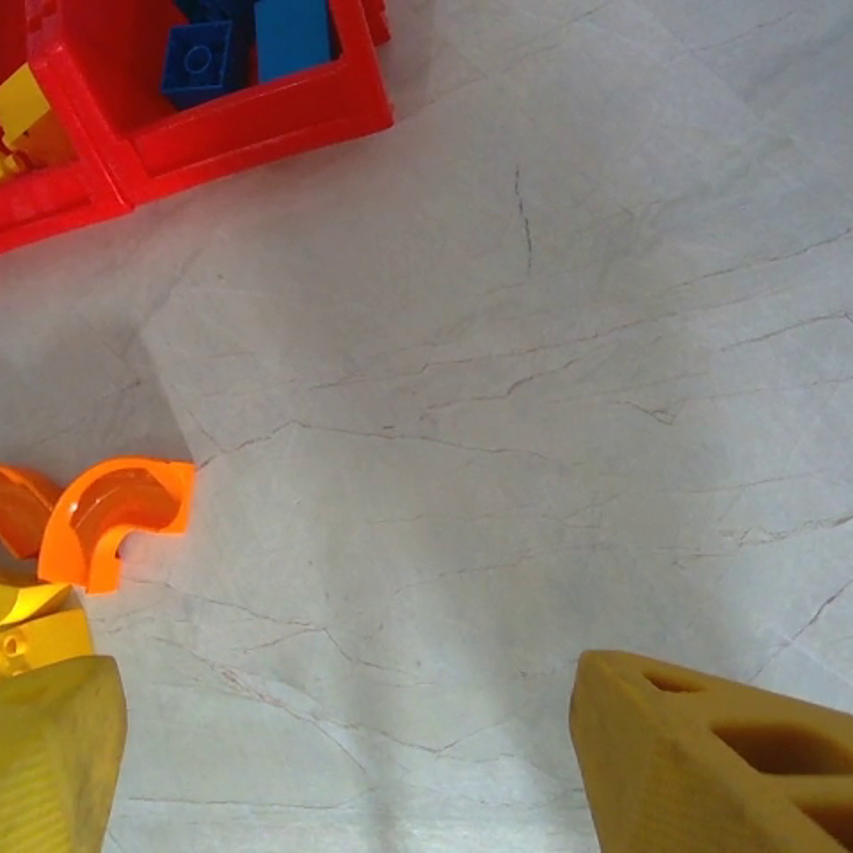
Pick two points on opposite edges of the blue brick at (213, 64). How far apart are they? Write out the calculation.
Real span ≈ 3.6 cm
Endpoints: (166, 64), (246, 64)
Span in the image = 246 - 166 = 80 px
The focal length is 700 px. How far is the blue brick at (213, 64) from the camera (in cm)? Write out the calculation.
Distance = focal length · real span / span in the image = 700 · 3.6 / 80 = 31.5 cm
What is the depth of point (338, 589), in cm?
28.3
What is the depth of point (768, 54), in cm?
24.8
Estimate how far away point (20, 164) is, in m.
0.338
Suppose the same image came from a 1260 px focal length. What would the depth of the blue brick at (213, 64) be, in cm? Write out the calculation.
Distance = focal length · real span / span in the image = 1260 · 3.6 / 80 = 56.7 cm
